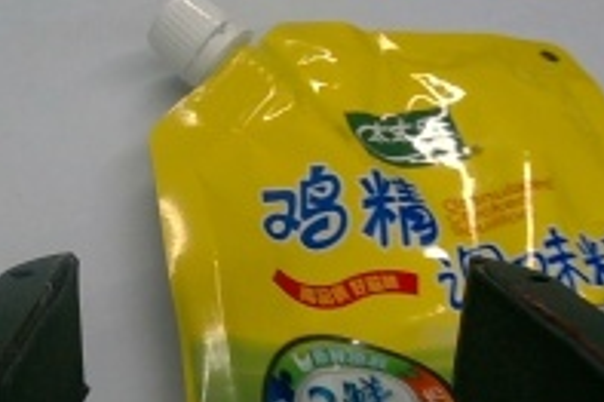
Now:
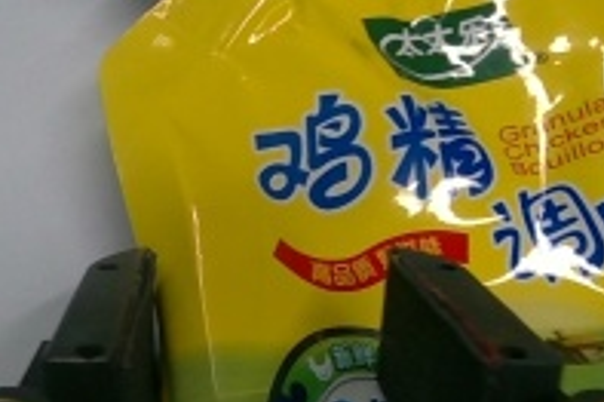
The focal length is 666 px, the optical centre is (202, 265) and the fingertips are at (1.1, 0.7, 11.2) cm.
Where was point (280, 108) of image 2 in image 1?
[281, 173]
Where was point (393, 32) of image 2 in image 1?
[367, 123]
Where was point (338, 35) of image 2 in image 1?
[326, 122]
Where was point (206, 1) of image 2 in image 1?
[230, 92]
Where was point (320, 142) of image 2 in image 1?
[310, 200]
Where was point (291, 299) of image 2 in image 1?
[283, 312]
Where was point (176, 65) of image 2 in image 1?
[205, 137]
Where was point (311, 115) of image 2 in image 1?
[304, 179]
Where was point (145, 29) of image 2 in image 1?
[184, 109]
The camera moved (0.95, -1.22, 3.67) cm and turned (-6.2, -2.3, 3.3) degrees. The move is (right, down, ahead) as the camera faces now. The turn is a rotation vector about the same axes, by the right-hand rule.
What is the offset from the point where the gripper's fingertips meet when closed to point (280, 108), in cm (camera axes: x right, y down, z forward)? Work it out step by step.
Same point in image 1: (281, 173)
Lens distortion: small
Without the rotation = (281, 173) rotated by (6.2, 2.3, -3.3) degrees = (303, 92)
Shift in x = 303 - 280 = 23 px
Pixels from centre = 303 - 202 = 101 px
Depth = (focal length × move right - pixels from centre × move ahead) / shift = (666 × 0.95 - 101 × 3.67) / 23 = (632.7 - 370.67) / 23 = 262.03 / 23 = 11.4 cm
Right of the camera = (x - centre x) × depth / focal length = (280 - 202) × 11.4 / 666 = 1.3 cm
Down from the camera = (y - centre y) × depth / focal length = (108 - 265) × 11.4 / 666 = -2.7 cm
From the fingertips = (right, down, depth) - fingertips = (1.3, -2.7, 11.4) - (1.1, 0.7, 11.2) = (0.2, -3.4, 0.2) cm
Would closing now pinch that exact spot? no
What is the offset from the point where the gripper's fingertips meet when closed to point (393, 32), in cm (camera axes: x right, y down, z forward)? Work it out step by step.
Same point in image 1: (367, 123)
Lens distortion: small
Without the rotation = (367, 123) rotated by (6.2, 2.3, -3.3) degrees = (390, 33)
Shift in x = 390 - 393 = -3 px, too small to triangulate
Depth ≈ 13.7 cm
Right of the camera = (x - centre x) × depth / focal length = (393 - 202) × 13.7 / 666 = 3.9 cm
Down from the camera = (y - centre y) × depth / focal length = (32 - 265) × 13.7 / 666 = -4.8 cm
From the fingertips = (right, down, depth) - fingertips = (3.9, -4.8, 13.7) - (1.1, 0.7, 11.2) = (2.8, -5.5, 2.5) cm
Would closing now pinch that exact spot? no
